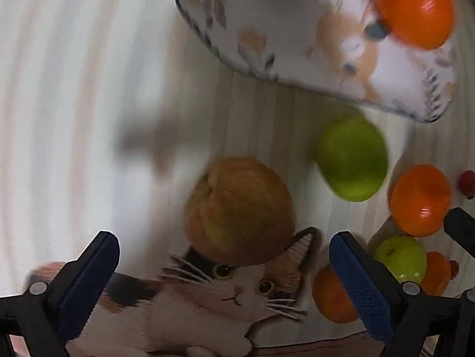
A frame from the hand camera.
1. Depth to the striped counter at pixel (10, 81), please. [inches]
About 6.1in from the camera.
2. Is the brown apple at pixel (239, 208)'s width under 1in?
no
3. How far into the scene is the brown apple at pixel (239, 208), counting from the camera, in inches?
Roughly 5.1in from the viewpoint.
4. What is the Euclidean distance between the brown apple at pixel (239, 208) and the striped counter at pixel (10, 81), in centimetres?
Approximately 20.7cm.
